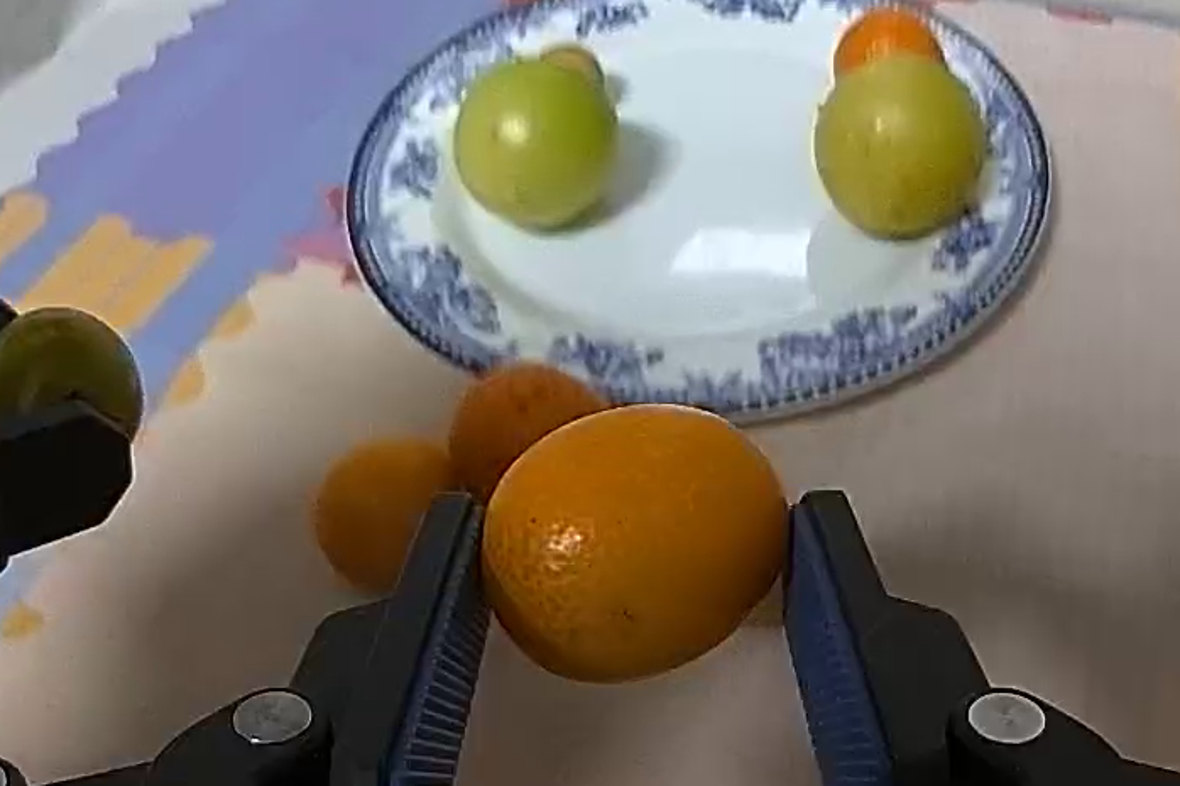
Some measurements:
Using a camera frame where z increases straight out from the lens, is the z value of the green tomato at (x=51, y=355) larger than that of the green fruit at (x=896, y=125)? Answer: no
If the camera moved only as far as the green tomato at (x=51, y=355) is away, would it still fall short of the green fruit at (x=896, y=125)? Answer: yes
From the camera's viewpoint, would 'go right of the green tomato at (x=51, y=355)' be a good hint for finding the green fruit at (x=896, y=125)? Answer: yes
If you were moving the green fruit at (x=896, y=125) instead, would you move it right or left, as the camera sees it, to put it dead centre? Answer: left
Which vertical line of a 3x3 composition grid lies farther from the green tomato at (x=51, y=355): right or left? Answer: right
